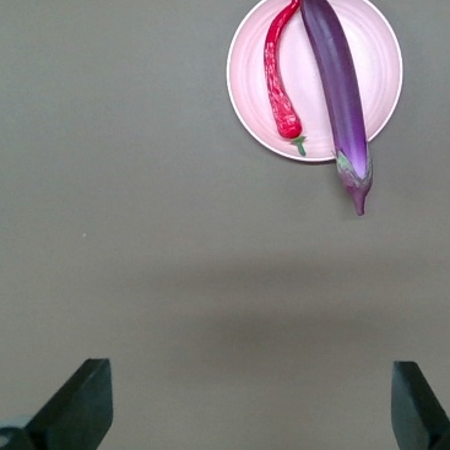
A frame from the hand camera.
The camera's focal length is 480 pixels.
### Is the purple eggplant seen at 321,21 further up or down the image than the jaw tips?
In the image, the purple eggplant seen at 321,21 appears further up.

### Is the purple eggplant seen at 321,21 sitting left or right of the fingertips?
Right, that's it.

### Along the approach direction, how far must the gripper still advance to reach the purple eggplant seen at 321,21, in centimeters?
That'd be 36.0 cm.

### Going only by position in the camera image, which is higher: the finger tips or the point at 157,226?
In the camera image, the point at 157,226 appears higher than the finger tips.

